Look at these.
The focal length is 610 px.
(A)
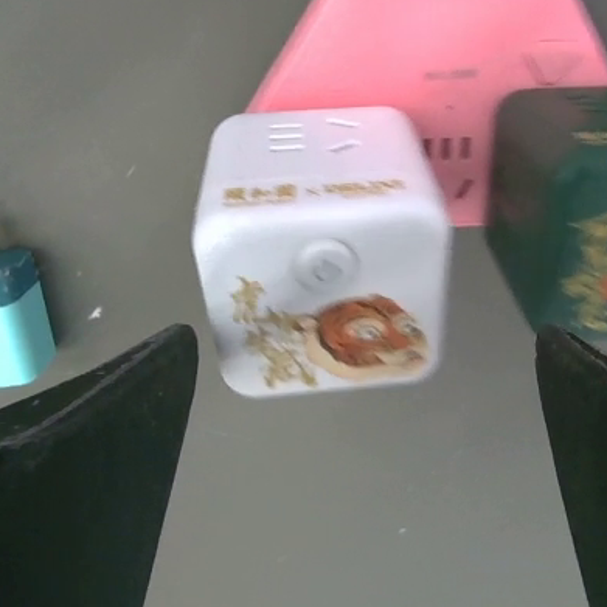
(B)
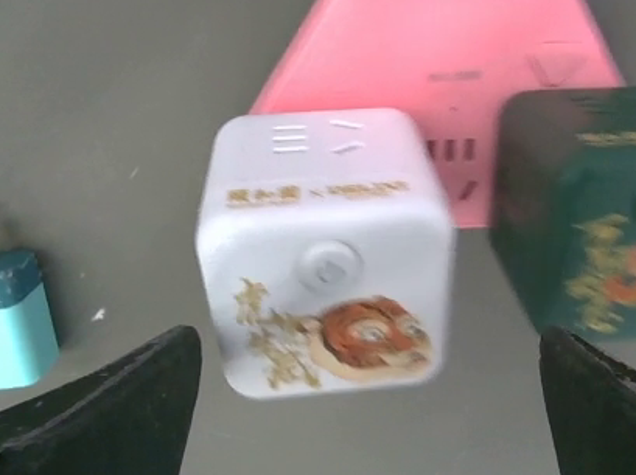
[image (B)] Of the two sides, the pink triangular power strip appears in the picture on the right.
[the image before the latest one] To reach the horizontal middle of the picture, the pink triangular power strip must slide left.
